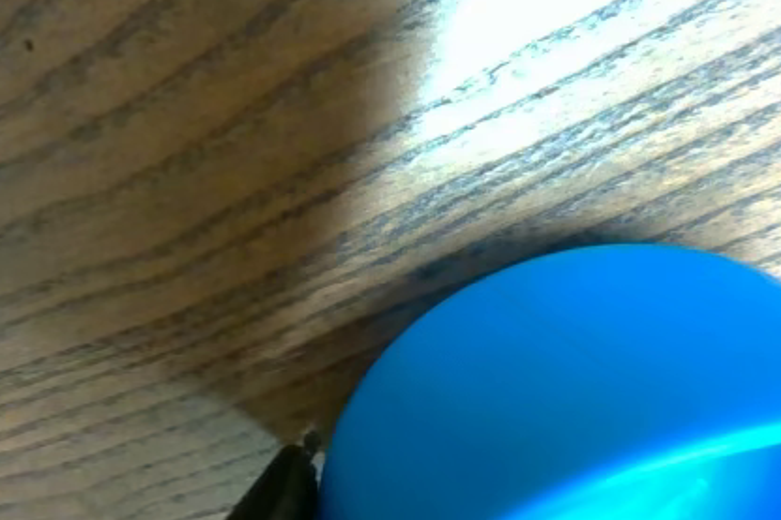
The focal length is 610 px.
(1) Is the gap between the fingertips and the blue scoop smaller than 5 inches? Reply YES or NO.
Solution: YES
